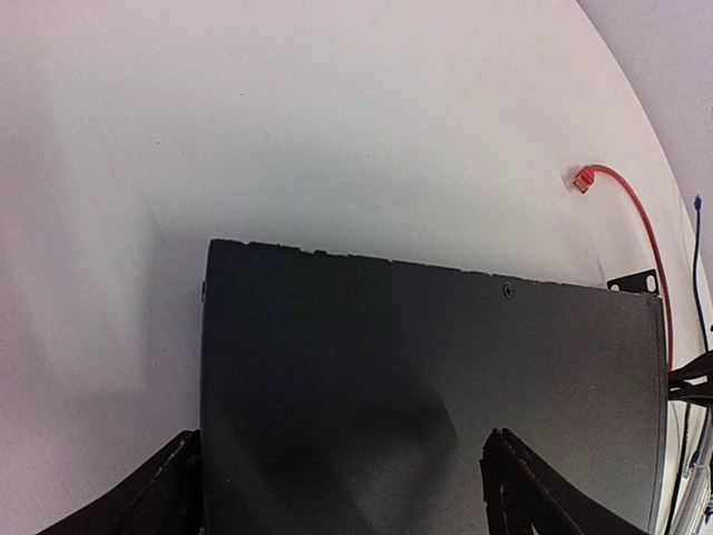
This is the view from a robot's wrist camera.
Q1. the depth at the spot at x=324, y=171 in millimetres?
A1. 158 mm

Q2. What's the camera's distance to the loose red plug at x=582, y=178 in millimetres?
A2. 250 mm

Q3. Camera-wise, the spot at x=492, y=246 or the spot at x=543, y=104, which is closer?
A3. the spot at x=492, y=246

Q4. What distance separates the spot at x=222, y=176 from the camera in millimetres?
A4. 137 mm

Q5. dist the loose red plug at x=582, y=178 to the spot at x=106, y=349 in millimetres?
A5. 312 mm

